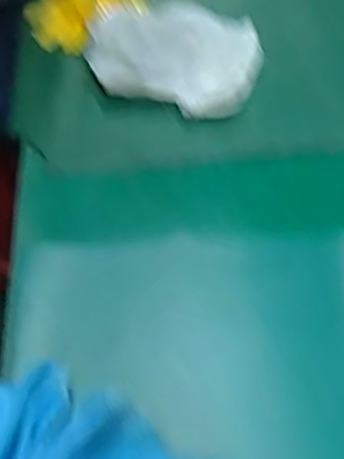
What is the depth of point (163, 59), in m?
0.475
